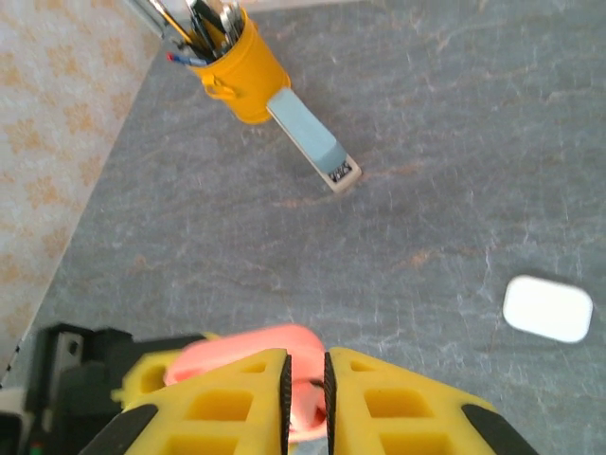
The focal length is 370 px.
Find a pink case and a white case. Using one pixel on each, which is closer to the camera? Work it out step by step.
Pink case: at (237, 349), depth ≈ 12.7 cm
White case: at (547, 308), depth ≈ 29.1 cm
Depths: 12.7 < 29.1
Closer to the camera: pink case
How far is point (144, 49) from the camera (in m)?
0.734
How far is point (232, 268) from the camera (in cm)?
45.0
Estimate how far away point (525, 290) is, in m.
0.302
